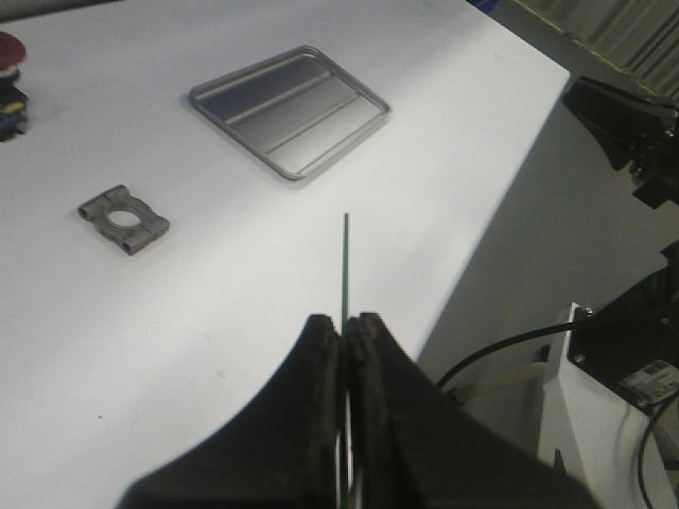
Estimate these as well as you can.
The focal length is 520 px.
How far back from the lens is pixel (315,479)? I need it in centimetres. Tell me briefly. From the lens, pixel (315,479) is about 6.3 cm away.
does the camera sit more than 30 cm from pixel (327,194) Yes
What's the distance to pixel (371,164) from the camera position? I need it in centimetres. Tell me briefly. The z-distance from the camera to pixel (371,164) is 58.4 cm.
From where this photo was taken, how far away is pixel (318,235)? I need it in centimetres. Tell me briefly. Seen from the camera, pixel (318,235) lies at a depth of 47.2 cm.
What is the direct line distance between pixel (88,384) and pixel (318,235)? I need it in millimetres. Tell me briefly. The estimated distance from pixel (318,235) to pixel (88,384) is 225 mm.
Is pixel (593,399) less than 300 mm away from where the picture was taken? No
